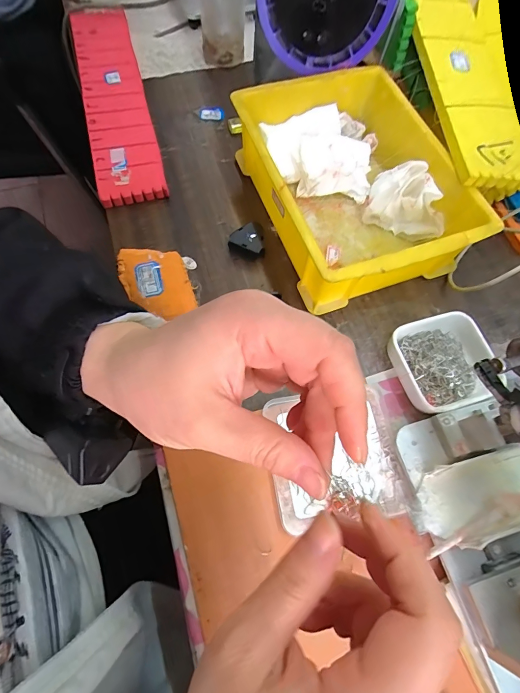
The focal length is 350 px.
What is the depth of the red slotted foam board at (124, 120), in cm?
44.4
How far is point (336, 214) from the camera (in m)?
0.330
